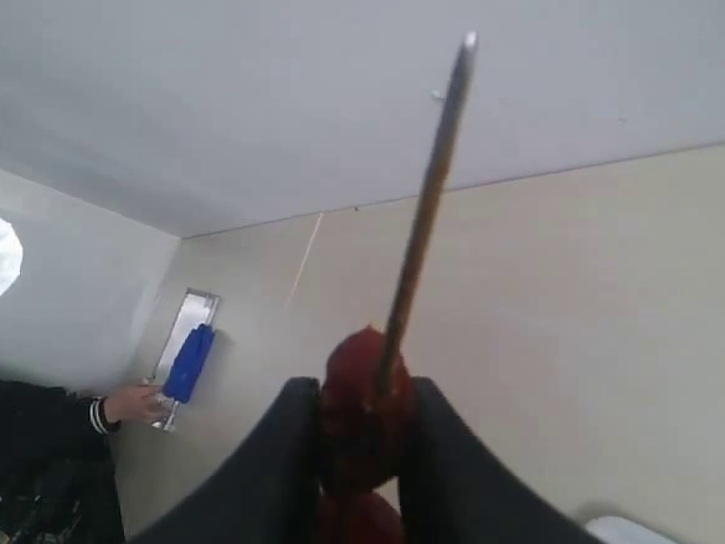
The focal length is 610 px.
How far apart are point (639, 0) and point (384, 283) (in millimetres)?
434

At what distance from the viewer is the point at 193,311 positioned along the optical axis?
4.809 feet

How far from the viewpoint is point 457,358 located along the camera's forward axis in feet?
1.672

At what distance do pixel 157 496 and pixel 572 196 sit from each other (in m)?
0.983

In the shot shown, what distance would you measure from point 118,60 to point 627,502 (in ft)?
1.774

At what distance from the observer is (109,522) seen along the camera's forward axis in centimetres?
133.7

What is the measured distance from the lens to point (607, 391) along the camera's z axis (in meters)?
0.373

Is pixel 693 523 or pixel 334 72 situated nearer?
pixel 693 523

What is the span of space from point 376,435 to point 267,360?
82.1 centimetres

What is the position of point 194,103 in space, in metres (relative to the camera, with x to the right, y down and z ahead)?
(-0.173, -0.173, 0.625)

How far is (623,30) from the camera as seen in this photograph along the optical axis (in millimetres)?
296

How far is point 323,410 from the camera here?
0.103m

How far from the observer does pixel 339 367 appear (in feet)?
0.341

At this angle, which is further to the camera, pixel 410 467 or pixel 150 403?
pixel 150 403

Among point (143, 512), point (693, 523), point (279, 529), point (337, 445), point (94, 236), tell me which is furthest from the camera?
point (94, 236)

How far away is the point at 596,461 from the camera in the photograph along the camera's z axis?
1.188 feet

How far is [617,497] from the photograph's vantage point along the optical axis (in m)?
0.342

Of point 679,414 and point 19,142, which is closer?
point 679,414

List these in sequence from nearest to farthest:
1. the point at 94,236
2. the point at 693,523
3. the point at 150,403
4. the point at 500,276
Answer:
1. the point at 693,523
2. the point at 500,276
3. the point at 150,403
4. the point at 94,236

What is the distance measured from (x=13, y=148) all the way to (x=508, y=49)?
1.275 m

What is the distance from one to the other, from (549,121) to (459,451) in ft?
1.192

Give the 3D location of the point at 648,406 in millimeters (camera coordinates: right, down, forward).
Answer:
(159, 74, 346)

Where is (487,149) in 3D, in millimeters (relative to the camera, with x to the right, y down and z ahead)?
(101, -99, 492)
